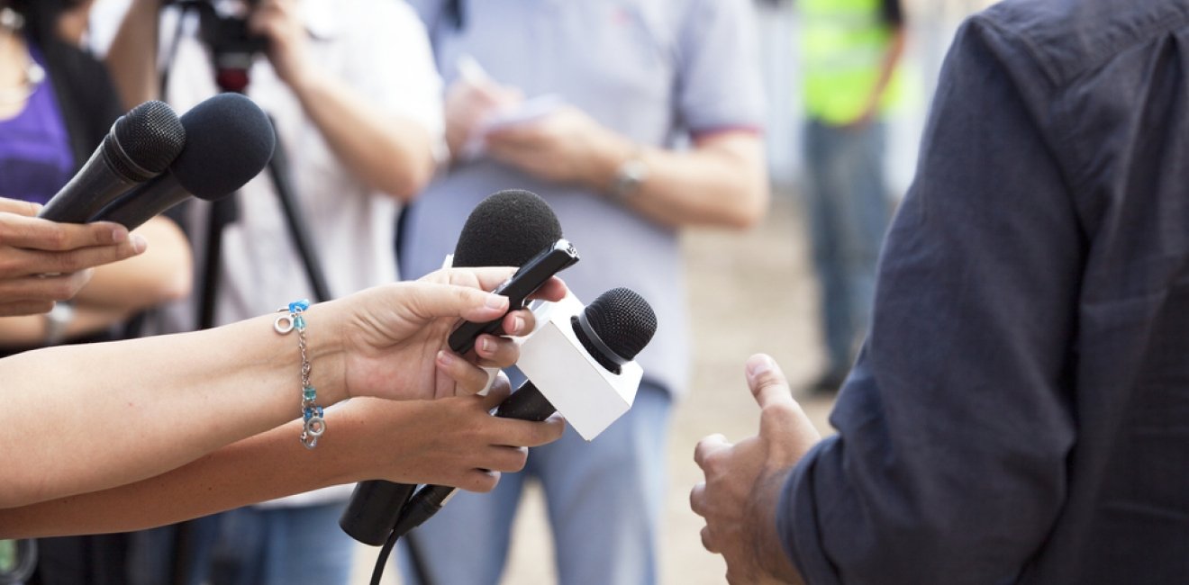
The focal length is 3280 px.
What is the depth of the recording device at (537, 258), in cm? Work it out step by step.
Opposite edges: (448, 340), (563, 234)
Physical size across the line of sight ~ 9.3 cm
Size in pixels = sqrt((563 - 448)**2 + (340 - 234)**2) = 156 px
Distance = focal length * physical size / size in pixels = 3280 * 9.3 / 156 = 195.5 cm
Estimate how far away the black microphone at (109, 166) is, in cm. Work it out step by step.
Opposite edges: (165, 103), (49, 221)
Physical size across the line of sight ~ 9.7 cm
Size in pixels = sqrt((165 - 49)**2 + (221 - 103)**2) = 165 px
Distance = focal length * physical size / size in pixels = 3280 * 9.7 / 165 = 192.8 cm
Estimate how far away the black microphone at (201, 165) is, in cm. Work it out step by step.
Opposite edges: (245, 95), (131, 229)
Physical size across the line of sight ~ 10.5 cm
Size in pixels = sqrt((245 - 131)**2 + (229 - 95)**2) = 176 px
Distance = focal length * physical size / size in pixels = 3280 * 10.5 / 176 = 195.7 cm
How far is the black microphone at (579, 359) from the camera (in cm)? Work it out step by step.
Opposite edges: (609, 291), (402, 536)
Physical size across the line of sight ~ 18.4 cm
Size in pixels = sqrt((609 - 402)**2 + (536 - 291)**2) = 321 px
Distance = focal length * physical size / size in pixels = 3280 * 18.4 / 321 = 188.0 cm
